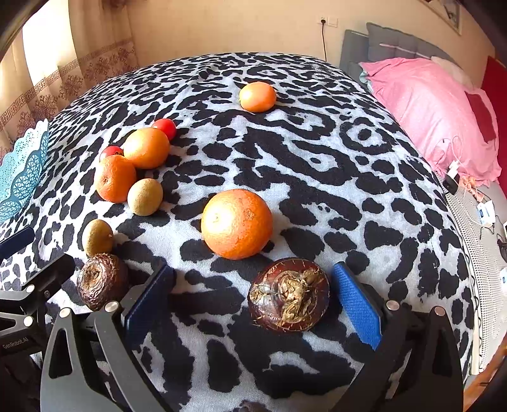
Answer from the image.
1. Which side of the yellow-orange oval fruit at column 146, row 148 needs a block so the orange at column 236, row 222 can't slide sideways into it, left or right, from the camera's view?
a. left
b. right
b.
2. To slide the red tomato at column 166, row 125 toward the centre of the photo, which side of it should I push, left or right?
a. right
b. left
b.
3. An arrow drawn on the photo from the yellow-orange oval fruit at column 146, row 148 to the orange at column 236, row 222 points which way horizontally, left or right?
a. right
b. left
a.
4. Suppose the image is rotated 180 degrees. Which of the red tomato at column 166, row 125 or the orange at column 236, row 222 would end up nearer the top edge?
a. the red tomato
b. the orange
b.
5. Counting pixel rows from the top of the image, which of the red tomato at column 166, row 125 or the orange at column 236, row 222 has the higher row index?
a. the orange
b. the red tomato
a.
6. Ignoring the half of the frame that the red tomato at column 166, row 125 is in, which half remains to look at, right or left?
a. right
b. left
a.
